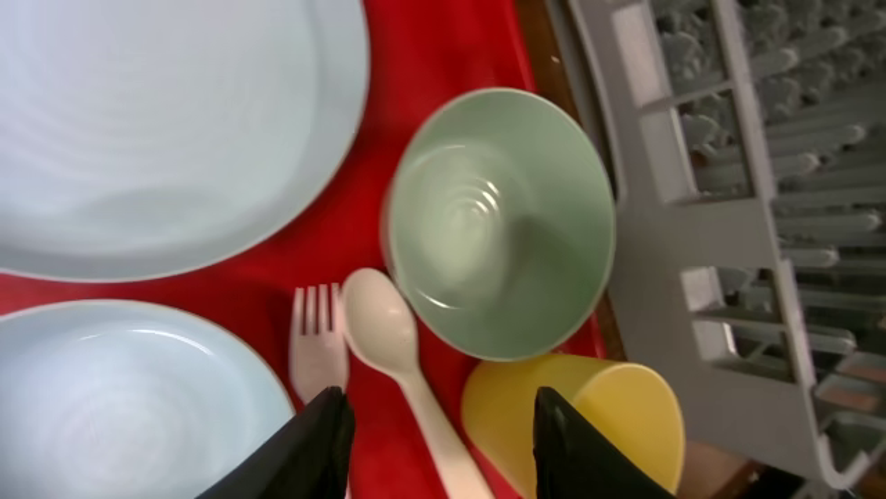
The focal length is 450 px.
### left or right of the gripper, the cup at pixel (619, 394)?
right

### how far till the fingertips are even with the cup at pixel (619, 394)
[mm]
74 millimeters

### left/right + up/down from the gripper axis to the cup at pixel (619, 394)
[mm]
76 millimeters right; 67 millimeters down

